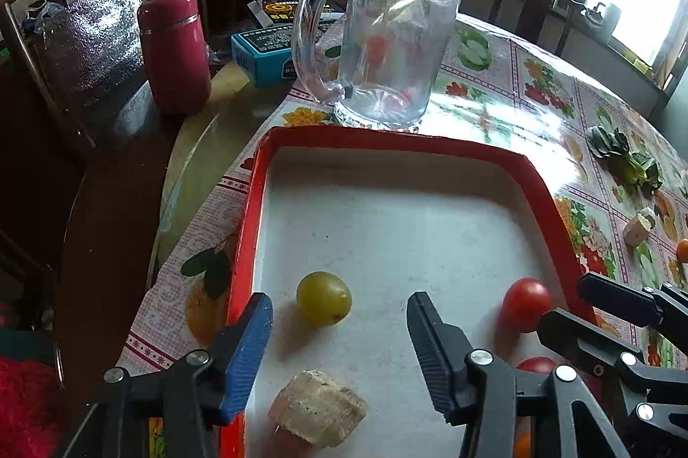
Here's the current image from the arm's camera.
Using clock directions with 12 straight ahead, is the red tomato at <525, 304> nearer 3 o'clock or 9 o'clock for someone in front of the camera facing it?
A. 9 o'clock B. 3 o'clock
A.
In a left-right mirrored copy of the photo, which side of the green grape at <324, 297> is the red flask at <174, 50> on, right or left?
A. left B. right
B.
From the camera's view, the green grape at <324, 297> is not on which side of the red flask at <174, 50>: left or right?
A. right B. left
B.
